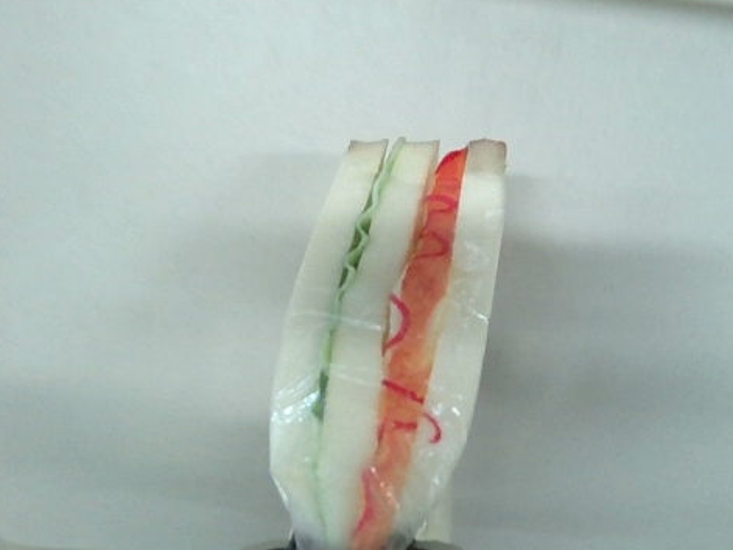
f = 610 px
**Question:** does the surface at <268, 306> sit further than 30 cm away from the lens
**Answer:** Nope

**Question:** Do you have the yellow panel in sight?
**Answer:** Nope

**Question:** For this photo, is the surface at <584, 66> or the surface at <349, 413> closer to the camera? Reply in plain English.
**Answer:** The surface at <349, 413>.

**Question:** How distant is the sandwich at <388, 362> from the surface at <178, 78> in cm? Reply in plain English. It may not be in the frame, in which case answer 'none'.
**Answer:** My estimate is 14.8 cm.

